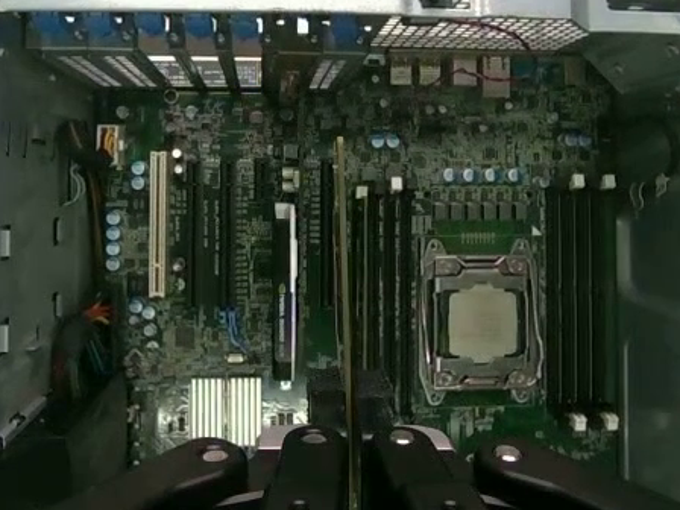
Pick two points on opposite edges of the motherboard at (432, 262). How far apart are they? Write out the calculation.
Physical size ≈ 31.2 cm
Opposite edges: (107, 266), (608, 260)
Size in the image = sqrt((608 - 107)^2 + (266 - 260)^2) = 501 px
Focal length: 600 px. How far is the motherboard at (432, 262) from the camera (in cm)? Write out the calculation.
Depth = focal length * physical size / size in the image = 600 * 31.2 / 501 = 37.4 cm
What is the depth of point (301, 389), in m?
0.367
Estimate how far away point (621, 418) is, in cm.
37.7
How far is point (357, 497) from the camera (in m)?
0.124
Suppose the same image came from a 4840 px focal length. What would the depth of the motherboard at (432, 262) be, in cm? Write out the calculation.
Depth = focal length * physical size / size in the image = 4840 * 31.2 / 501 = 301.4 cm
